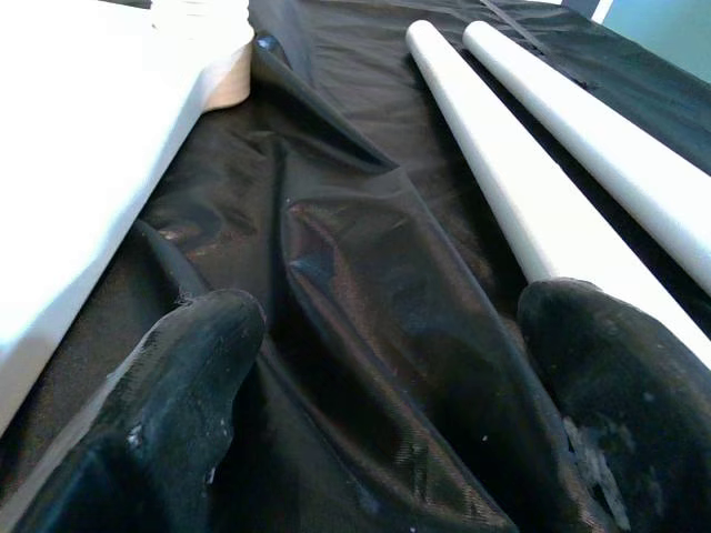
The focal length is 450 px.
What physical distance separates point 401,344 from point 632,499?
6.6 cm

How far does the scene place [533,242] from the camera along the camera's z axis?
15.1 cm

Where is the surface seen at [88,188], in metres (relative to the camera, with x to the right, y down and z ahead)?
(-0.077, -0.020, 0.130)

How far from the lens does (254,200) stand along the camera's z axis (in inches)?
7.08

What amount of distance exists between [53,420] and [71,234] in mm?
47

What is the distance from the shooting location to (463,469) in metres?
0.090

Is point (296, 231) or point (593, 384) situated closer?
point (593, 384)

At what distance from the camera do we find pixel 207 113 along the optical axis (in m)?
0.229

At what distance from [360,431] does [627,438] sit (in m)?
0.053

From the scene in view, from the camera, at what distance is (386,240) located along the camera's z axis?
0.520ft

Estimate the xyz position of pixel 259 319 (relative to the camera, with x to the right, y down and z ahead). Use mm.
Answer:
(-20, 13, 95)

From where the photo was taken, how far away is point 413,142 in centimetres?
25.5

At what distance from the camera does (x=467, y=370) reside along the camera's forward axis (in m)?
0.111

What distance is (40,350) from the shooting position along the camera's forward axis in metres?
0.102

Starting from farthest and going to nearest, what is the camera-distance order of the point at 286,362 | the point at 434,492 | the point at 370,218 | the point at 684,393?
1. the point at 370,218
2. the point at 286,362
3. the point at 434,492
4. the point at 684,393

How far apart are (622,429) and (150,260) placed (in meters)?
0.124

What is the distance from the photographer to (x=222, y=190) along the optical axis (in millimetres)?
182

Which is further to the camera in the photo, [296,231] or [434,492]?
[296,231]

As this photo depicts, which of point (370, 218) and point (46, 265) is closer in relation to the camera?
point (46, 265)

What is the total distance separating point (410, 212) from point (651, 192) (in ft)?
0.336

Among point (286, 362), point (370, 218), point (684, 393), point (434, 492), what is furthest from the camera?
point (370, 218)

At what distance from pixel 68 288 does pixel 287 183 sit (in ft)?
0.312

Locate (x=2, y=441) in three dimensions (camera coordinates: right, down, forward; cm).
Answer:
(-7.4, 3.9, 9.4)
